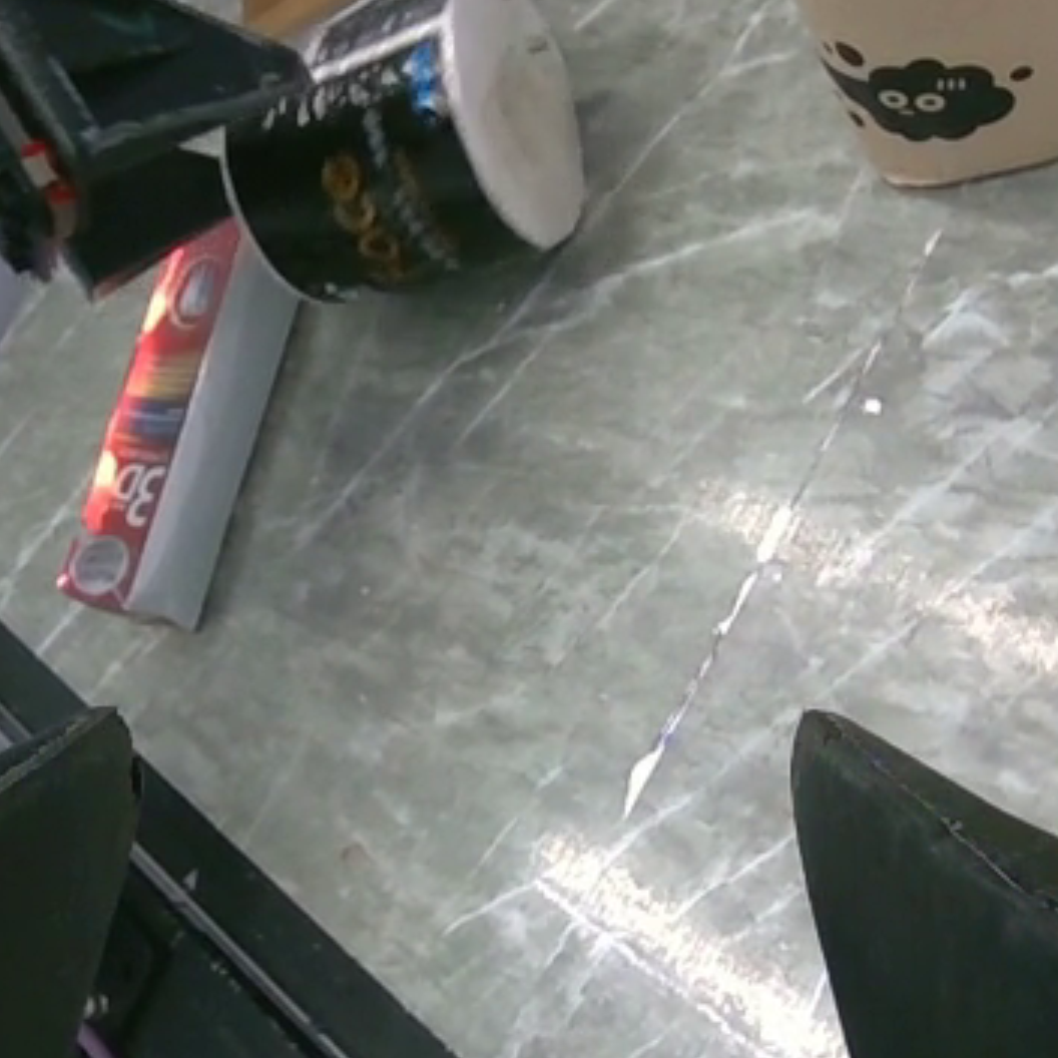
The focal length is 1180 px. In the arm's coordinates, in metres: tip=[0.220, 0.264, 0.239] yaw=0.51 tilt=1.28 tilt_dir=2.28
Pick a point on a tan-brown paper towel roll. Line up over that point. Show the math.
Tan-brown paper towel roll: at (1002, 22)
Spot straight below the gripper: (959, 890)
Gap right in the image ≈ 0.059 m
Gap up in the image ≈ 0.210 m
Image right, in the arm's axes = (cos(yaw), sin(yaw)) = (cos(0.51), sin(0.51)) = (0.873, 0.488)
Image up, in the arm's axes = (-sin(yaw), cos(yaw)) = (-0.488, 0.873)
Move = gap right * image right + gap up * image up = 0.059 * (0.873, 0.488) + 0.210 * (-0.488, 0.873) = (-0.051, 0.212) m
Target = tip + move = (0.220, 0.264) + (-0.051, 0.212) = (0.169, 0.476) m
Length of the move = sqrt((-0.051)^2 + 0.212^2) = 0.218 m
Lined up before the move (within 0.02 m)? 0.218 >= 0.02, so no
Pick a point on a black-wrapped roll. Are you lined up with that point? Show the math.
Black-wrapped roll: at (428, 163)
Spot straight below the gripper: (959, 890)
Gap right in the image ≈ -0.120 m
Gap up in the image ≈ 0.239 m
Image right, in the arm's axes = (cos(yaw), sin(yaw)) = (cos(0.51), sin(0.51)) = (0.873, 0.488)
Image up, in the arm's axes = (-sin(yaw), cos(yaw)) = (-0.488, 0.873)
Move = gap right * image right + gap up * image up = -0.120 * (0.873, 0.488) + 0.239 * (-0.488, 0.873) = (-0.221, 0.150) m
Target = tip + move = (0.220, 0.264) + (-0.221, 0.150) = (-0.001, 0.414) m
Length of the move = sqrt((-0.221)^2 + 0.150^2) = 0.267 m
Lined up (within 0.02 m)? 0.267 >= 0.02, so no
